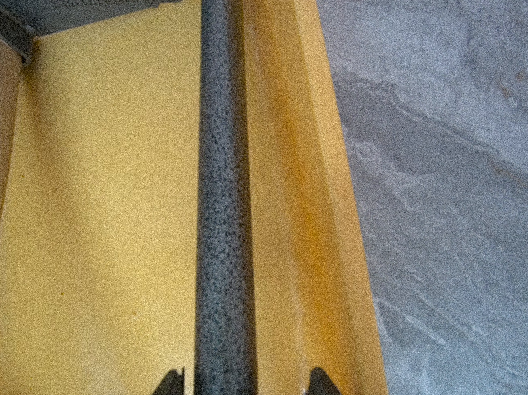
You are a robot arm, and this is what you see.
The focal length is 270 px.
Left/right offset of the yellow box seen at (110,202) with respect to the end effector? Left by 8.7cm.
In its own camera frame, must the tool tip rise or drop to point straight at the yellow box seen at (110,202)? Up.
